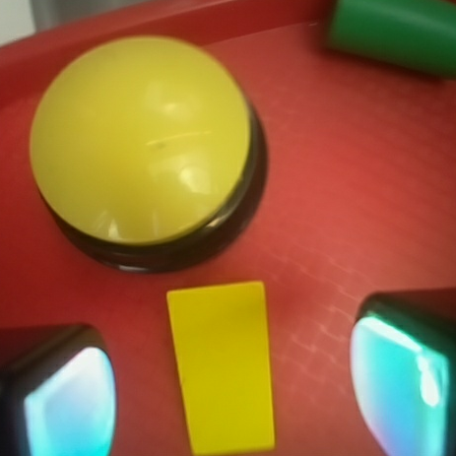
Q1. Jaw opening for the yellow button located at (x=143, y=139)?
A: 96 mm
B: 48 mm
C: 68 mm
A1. C: 68 mm

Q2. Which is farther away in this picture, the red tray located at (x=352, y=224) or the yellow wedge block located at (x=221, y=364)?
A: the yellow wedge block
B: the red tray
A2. B: the red tray

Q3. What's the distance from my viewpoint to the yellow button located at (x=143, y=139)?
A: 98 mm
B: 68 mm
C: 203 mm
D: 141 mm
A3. A: 98 mm

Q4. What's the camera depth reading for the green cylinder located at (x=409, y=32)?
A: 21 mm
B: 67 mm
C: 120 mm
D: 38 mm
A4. C: 120 mm

